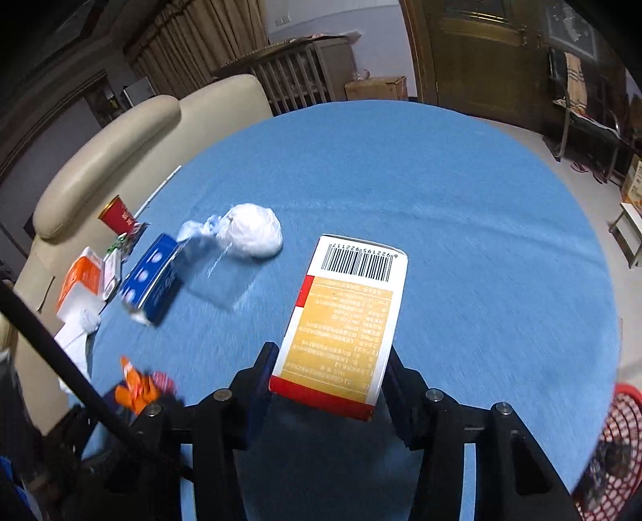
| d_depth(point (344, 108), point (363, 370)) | 34.4 centimetres |
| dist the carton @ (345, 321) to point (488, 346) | 10.0 centimetres |
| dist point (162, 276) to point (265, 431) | 15.5 centimetres |
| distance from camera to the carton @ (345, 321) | 9.4 centimetres |
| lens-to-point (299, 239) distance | 21.8 centimetres |
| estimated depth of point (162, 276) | 18.5 centimetres |
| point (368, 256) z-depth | 10.4 centimetres |
